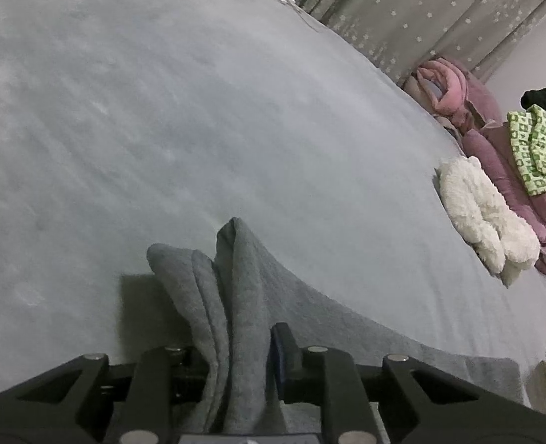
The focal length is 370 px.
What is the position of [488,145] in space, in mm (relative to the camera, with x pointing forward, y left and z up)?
(1422, -960, 349)

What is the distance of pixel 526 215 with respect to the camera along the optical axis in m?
1.180

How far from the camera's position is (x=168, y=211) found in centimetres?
20.0

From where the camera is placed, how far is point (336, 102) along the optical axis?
1.916 feet

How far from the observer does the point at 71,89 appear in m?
0.201

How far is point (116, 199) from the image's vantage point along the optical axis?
179mm

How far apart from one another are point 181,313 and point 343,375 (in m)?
0.069

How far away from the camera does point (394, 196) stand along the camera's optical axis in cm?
47.2

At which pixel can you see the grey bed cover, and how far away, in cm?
(54, 108), 18.3 cm

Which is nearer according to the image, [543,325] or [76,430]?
[76,430]

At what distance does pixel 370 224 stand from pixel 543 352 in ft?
2.112

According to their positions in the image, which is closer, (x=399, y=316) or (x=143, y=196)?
(x=143, y=196)

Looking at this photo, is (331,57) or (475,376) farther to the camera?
(331,57)

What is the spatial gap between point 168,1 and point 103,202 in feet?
1.308

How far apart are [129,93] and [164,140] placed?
0.049 m

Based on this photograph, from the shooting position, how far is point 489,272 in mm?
611

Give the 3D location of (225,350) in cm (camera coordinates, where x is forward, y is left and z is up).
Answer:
(12.0, 1.6, -4.4)

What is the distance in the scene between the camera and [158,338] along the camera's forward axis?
14.9 centimetres
